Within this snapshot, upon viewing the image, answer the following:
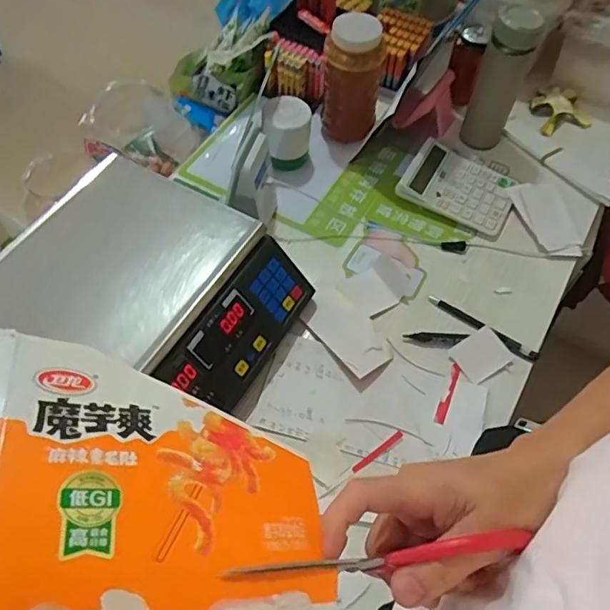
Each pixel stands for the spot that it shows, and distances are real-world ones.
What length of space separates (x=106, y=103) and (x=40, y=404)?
692 mm

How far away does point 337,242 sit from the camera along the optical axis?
0.774 metres

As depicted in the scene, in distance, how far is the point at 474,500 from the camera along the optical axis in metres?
0.270

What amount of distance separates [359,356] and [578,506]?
0.429 m

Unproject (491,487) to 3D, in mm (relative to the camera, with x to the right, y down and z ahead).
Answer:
(98, 96, 274)

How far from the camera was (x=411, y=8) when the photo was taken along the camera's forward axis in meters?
0.931

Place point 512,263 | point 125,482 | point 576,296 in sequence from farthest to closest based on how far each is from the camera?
point 576,296 > point 512,263 > point 125,482

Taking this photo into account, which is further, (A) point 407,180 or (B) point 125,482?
(A) point 407,180

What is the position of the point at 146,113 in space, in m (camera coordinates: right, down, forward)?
(-0.249, -0.300, 0.852)

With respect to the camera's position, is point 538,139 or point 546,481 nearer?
point 546,481

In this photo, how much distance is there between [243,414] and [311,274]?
224mm

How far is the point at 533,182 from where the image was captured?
0.832 m

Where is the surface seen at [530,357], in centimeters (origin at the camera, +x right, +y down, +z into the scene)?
(28.8, 6.8, 67.7)

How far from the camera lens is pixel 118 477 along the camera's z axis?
0.250 meters

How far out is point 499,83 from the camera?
3.090 ft

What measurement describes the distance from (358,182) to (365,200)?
1.59 inches

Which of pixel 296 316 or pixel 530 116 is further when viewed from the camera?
pixel 530 116

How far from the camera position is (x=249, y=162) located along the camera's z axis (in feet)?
2.208

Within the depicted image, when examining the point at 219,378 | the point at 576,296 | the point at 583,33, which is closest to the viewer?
the point at 219,378

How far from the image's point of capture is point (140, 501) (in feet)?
0.810

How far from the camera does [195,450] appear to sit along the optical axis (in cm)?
27.9

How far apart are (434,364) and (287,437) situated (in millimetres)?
210

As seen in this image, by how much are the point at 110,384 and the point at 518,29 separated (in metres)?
0.701
